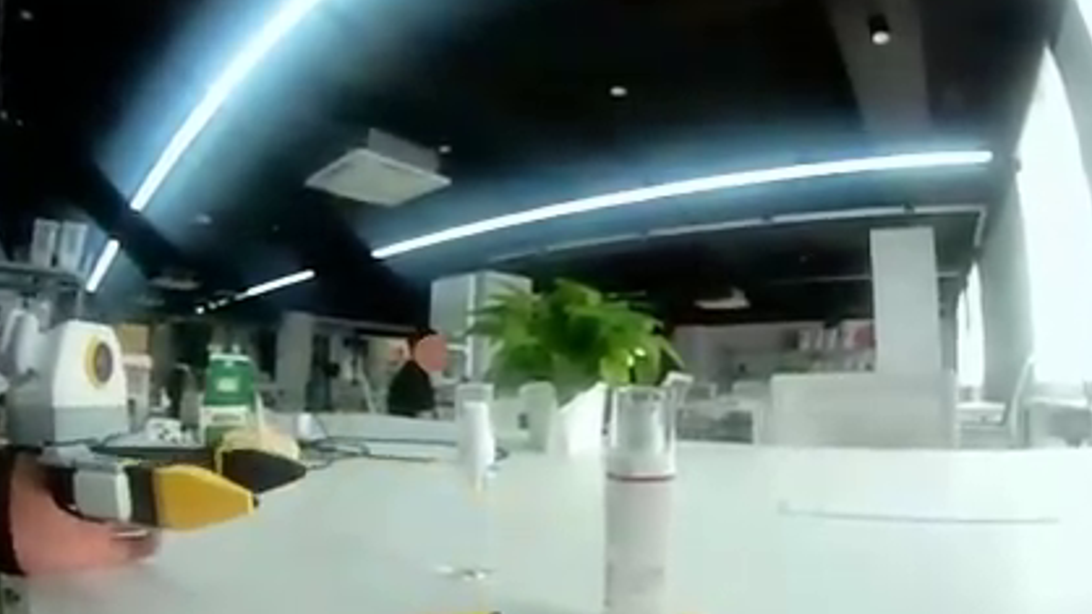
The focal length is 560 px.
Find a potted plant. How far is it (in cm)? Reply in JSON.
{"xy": [568, 340], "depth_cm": 94.7}
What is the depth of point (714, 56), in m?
2.712
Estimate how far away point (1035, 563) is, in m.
0.279
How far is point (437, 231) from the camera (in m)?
4.861
